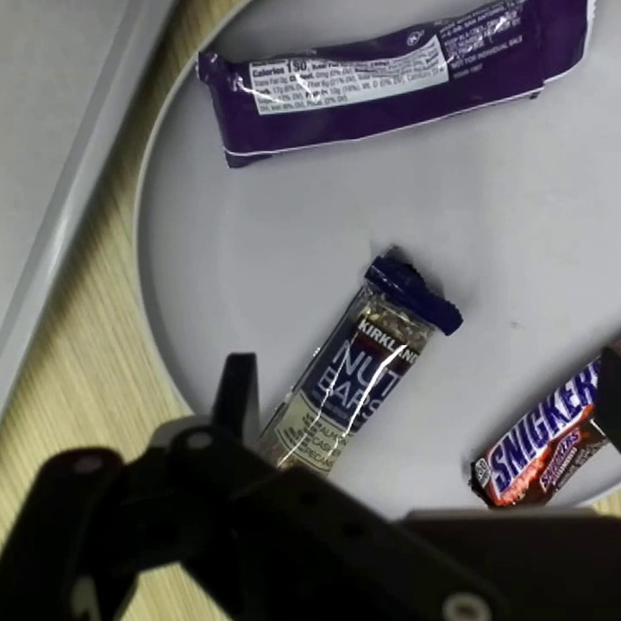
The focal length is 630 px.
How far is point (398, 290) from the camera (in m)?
0.266
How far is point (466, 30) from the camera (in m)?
0.219
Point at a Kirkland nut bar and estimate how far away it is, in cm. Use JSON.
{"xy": [397, 311], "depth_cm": 26.8}
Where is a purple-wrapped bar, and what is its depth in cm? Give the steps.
Location: (351, 91)
Edges: (216, 110), (585, 45)
Apparent size = √((585 − 216)² + (110 − 45)²) = 375 px
Actual size ≈ 14.0 cm
Depth = focal length × actual size ÷ apparent size = 630 × 14.0 ÷ 375 = 23.5 cm
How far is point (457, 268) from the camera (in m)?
0.275
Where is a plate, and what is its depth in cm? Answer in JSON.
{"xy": [577, 201], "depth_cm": 26.3}
